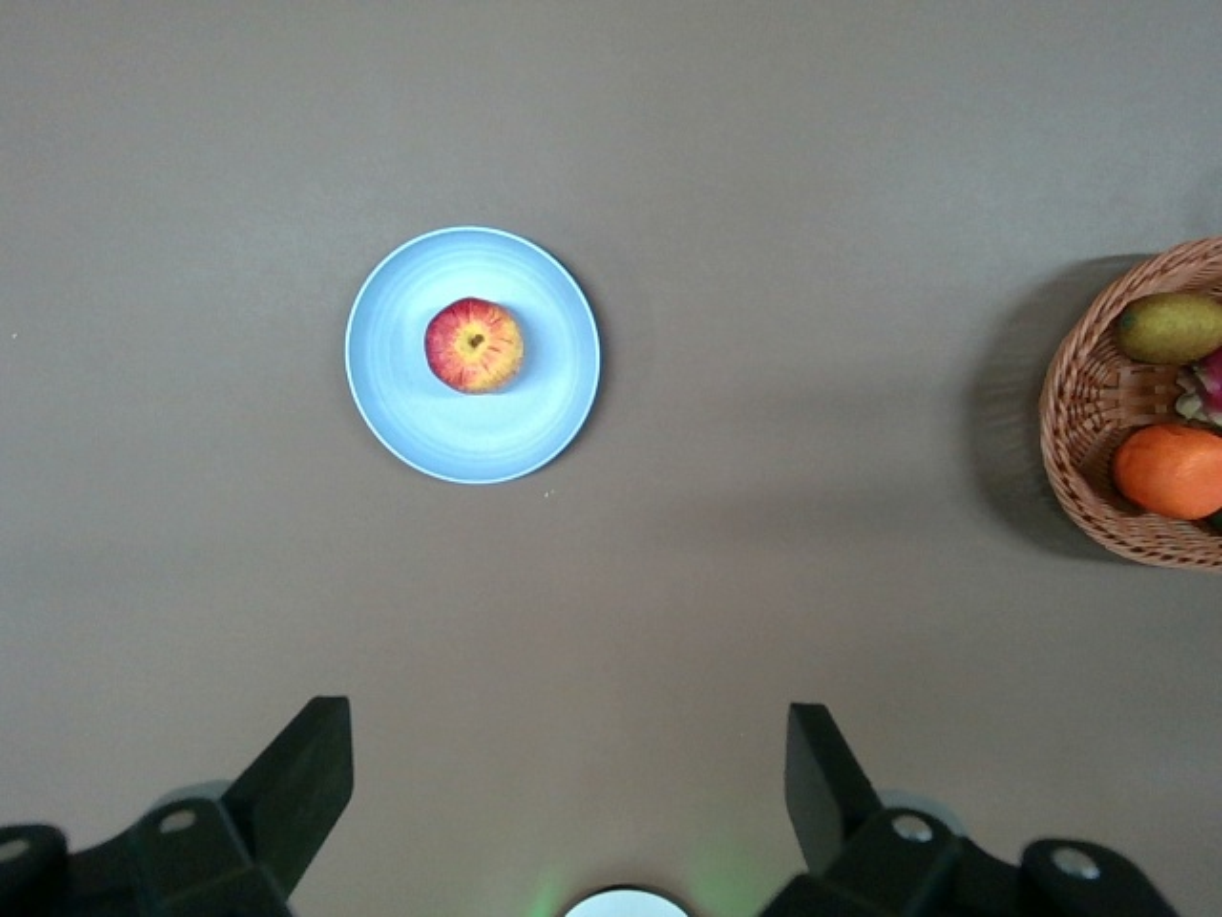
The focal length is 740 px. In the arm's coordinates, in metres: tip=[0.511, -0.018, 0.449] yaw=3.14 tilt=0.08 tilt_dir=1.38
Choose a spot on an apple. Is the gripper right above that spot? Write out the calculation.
Apple: at (472, 339)
Where the gripper would land: (613, 451)
Gap right in the image ≈ -0.098 m
Gap up in the image ≈ 0.093 m
Image right, in the arm's axes = (cos(yaw), sin(yaw)) = (cos(3.14), sin(3.14)) = (-1.000, 0.002)
Image up, in the arm's axes = (-sin(yaw), cos(yaw)) = (-0.002, -1.000)
Move = gap right * image right + gap up * image up = -0.098 * (-1.000, 0.002) + 0.093 * (-0.002, -1.000) = (0.098, -0.093) m
Target = tip + move = (0.511, -0.018) + (0.098, -0.093) = (0.609, -0.111) m
Distance to move = sqrt(0.098^2 + (-0.093)^2) = 0.135 m
Lined up (within 0.02 m)? 0.135 >= 0.02, so no
